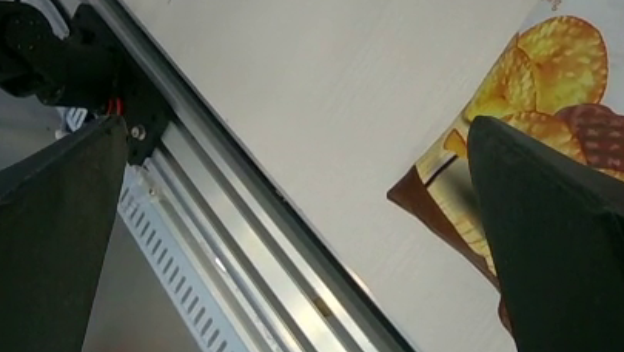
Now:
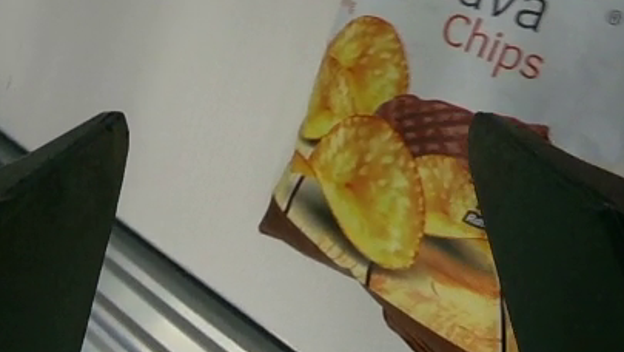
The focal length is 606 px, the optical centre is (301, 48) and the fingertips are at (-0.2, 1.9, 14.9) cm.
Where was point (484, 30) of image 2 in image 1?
out of view
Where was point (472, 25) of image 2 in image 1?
out of view
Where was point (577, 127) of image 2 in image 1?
out of view
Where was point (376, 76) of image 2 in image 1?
[568, 78]
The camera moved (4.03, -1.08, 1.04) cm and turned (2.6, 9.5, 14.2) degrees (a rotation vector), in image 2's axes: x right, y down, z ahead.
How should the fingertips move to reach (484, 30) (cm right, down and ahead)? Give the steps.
Match in image 1: out of view, so can't triangulate
Depth by eye ≈ 23.9 cm
Right of the camera = (x − centre x) × depth / focal length = (484 − 301) × 23.9 / 606 = 7.2 cm
Down from the camera = (y − centre y) × depth / focal length = (30 − 48) × 23.9 / 606 = -0.7 cm
From the fingertips = (right, down, depth) − fingertips = (7.2, -0.7, 23.9) − (-0.2, 1.9, 14.9) = (7.4, -2.6, 9.0) cm
Between the fingers? no
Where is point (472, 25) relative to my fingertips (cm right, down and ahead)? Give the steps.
Match in image 1: out of view, so can't triangulate
Depth by eye ≈ 24.2 cm
Right of the camera = (x − centre x) × depth / focal length = (472 − 301) × 24.2 / 606 = 6.8 cm
Down from the camera = (y − centre y) × depth / focal length = (25 − 48) × 24.2 / 606 = -0.9 cm
From the fingertips = (right, down, depth) − fingertips = (6.8, -0.9, 24.2) − (-0.2, 1.9, 14.9) = (7.0, -2.8, 9.3) cm
Between the fingers? no
